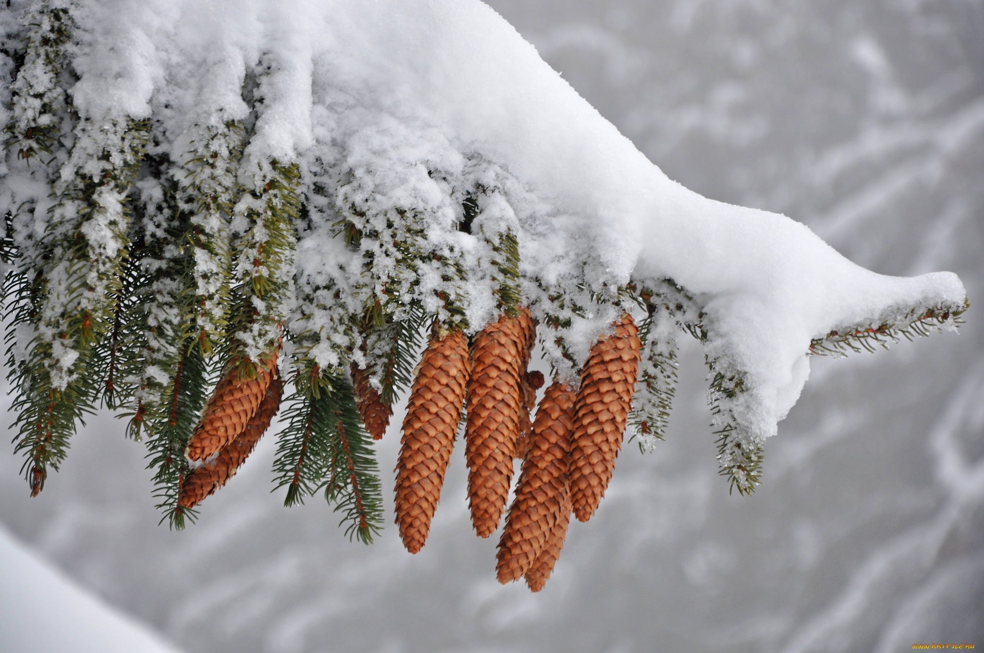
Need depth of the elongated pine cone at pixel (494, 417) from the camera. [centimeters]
41.8cm

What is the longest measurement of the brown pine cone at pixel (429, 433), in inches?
4.8in

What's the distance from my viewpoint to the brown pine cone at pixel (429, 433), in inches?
16.2in

